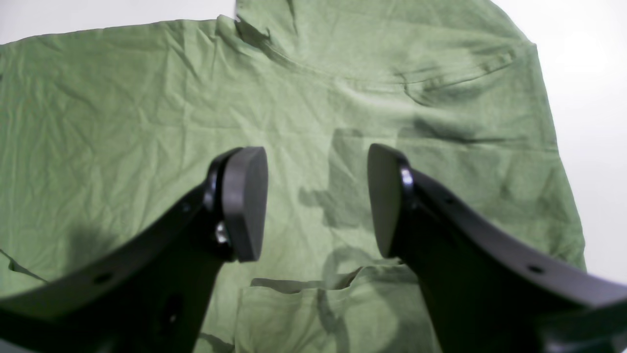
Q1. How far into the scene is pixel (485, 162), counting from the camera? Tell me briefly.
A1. About 22.3 cm from the camera.

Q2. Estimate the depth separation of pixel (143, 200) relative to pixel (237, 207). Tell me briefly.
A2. About 18.6 cm further away.

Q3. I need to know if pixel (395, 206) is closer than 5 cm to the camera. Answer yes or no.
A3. No

